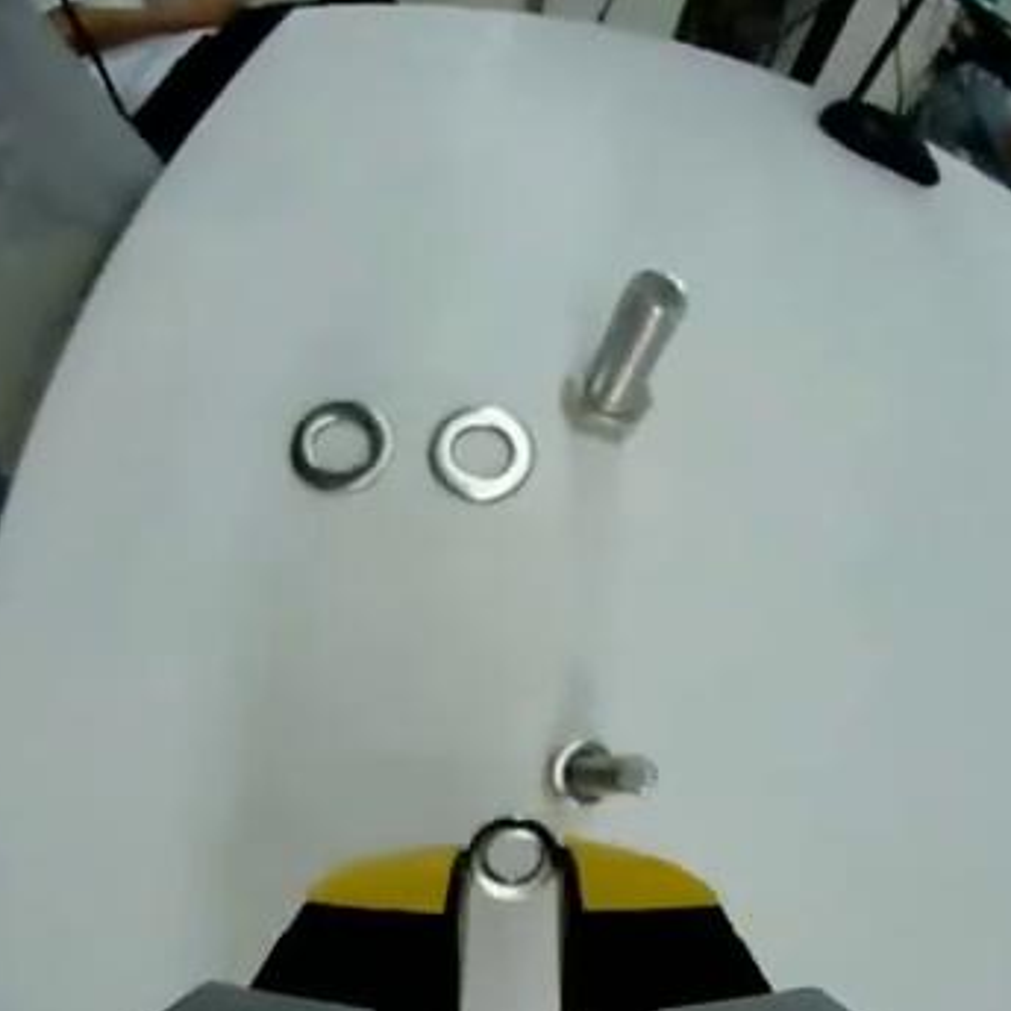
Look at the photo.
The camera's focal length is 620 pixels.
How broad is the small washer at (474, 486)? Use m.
roughly 0.035 m
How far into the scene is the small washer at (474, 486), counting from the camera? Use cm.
It's roughly 21.0 cm from the lens.
